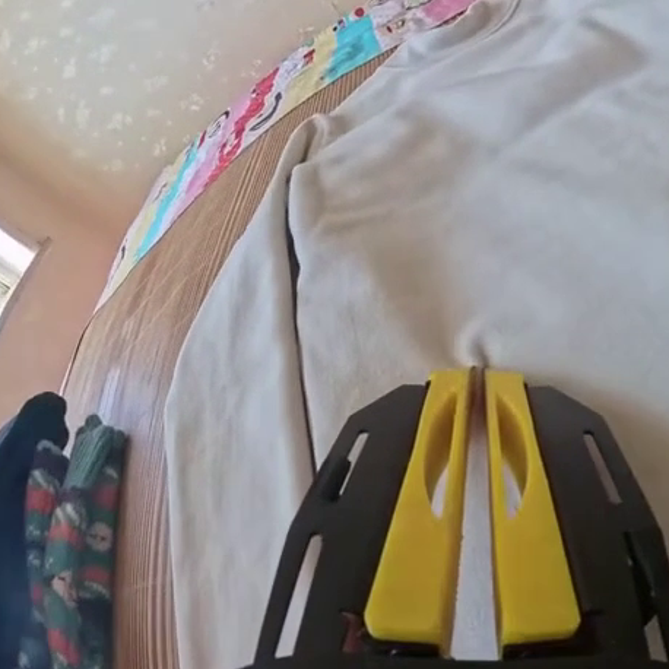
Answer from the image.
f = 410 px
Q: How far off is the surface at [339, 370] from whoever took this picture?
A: roughly 0.214 m
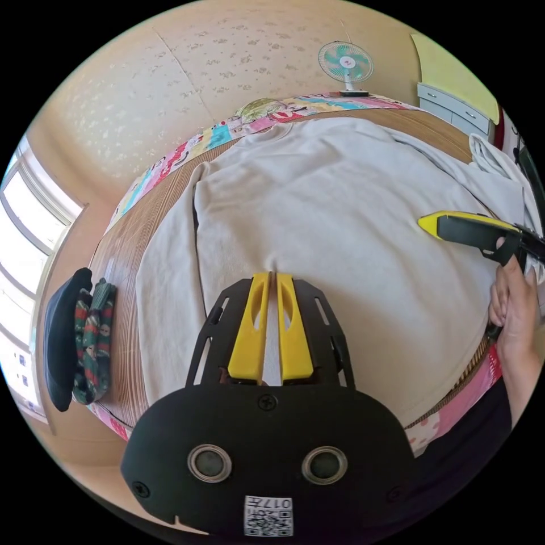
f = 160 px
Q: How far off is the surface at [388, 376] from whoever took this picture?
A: roughly 0.099 m
